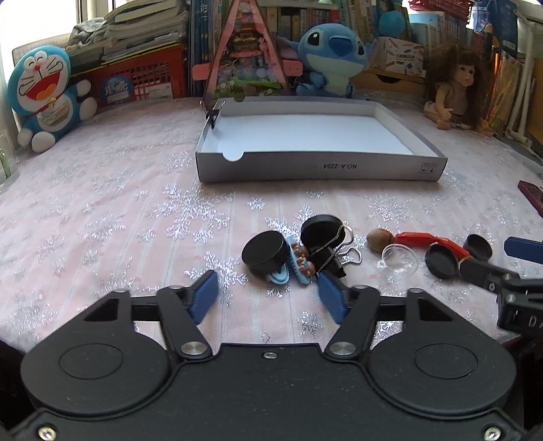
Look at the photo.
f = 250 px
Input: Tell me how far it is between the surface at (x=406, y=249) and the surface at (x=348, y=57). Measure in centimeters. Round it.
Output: 41 cm
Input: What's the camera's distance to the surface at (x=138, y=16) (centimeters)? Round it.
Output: 38 cm
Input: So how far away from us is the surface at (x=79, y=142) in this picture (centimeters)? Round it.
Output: 38 cm
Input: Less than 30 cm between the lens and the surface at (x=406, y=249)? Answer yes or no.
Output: yes
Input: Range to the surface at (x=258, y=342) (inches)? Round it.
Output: 5 in
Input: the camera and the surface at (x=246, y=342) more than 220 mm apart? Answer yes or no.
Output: no
